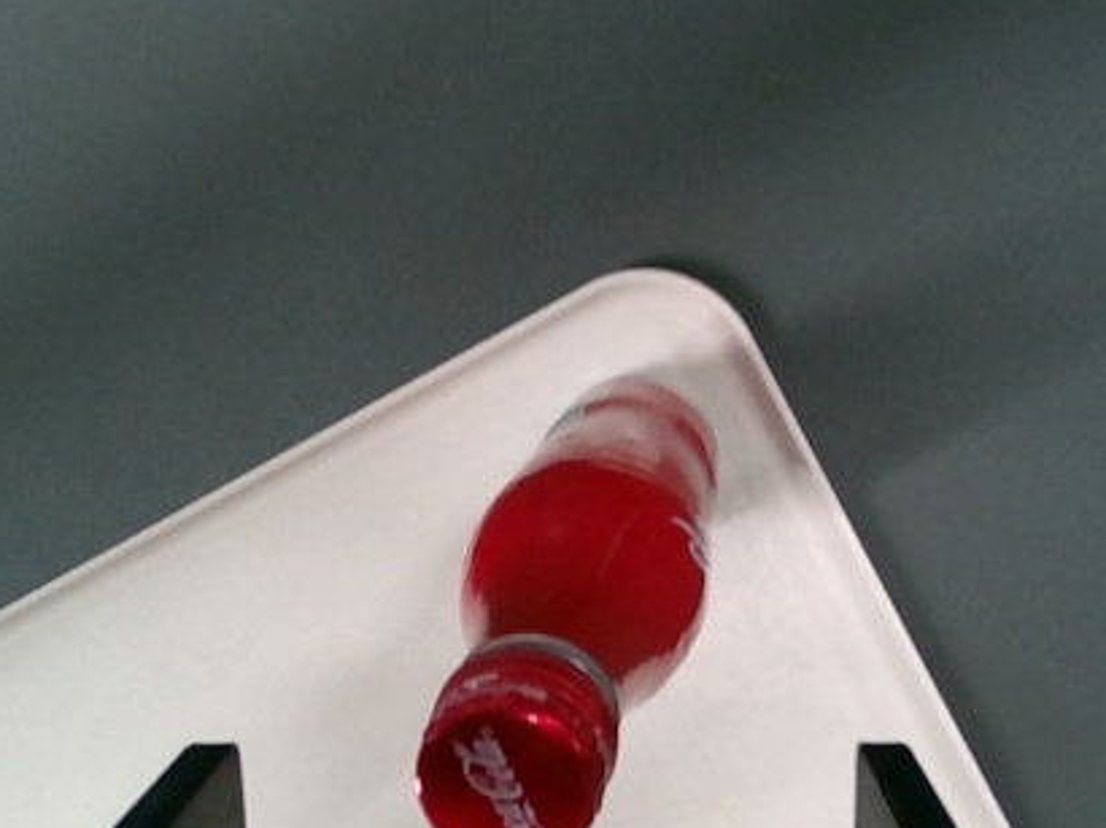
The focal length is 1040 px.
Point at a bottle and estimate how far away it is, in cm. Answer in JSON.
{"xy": [581, 602], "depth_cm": 18.8}
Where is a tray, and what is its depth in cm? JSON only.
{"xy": [276, 621], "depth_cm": 34.2}
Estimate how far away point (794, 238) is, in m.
0.303
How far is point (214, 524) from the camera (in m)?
0.338
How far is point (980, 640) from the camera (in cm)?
32.0
